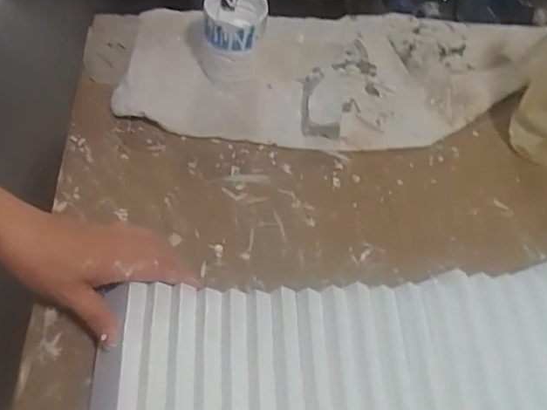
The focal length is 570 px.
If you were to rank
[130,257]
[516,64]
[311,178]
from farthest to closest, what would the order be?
[516,64] → [311,178] → [130,257]

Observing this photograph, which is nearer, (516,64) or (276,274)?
(276,274)

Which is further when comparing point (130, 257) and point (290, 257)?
point (290, 257)

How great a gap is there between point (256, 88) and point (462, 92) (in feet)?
0.77

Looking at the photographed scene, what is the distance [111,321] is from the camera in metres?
0.43

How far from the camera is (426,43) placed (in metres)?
0.69

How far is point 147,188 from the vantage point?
0.54 metres

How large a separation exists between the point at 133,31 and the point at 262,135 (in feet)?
0.75

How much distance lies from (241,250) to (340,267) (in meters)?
0.09

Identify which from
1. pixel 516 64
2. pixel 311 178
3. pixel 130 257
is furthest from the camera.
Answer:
pixel 516 64

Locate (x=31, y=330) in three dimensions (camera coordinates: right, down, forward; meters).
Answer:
(-0.190, 0.098, 0.453)

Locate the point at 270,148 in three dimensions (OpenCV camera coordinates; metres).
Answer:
(-0.003, -0.058, 0.581)

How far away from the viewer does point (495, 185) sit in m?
0.58

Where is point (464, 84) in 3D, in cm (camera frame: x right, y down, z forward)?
(22.0, -14.0, 66.3)

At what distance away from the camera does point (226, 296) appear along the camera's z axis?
1.478 ft

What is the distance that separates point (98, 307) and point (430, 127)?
38.6 cm

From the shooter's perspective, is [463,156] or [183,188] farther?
[463,156]

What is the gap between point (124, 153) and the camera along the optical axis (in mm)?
563

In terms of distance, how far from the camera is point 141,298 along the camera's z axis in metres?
0.44

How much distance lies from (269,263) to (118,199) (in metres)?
0.15

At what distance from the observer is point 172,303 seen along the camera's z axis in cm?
44.4

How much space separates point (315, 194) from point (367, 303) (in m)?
0.14

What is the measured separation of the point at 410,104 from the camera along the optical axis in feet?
2.06
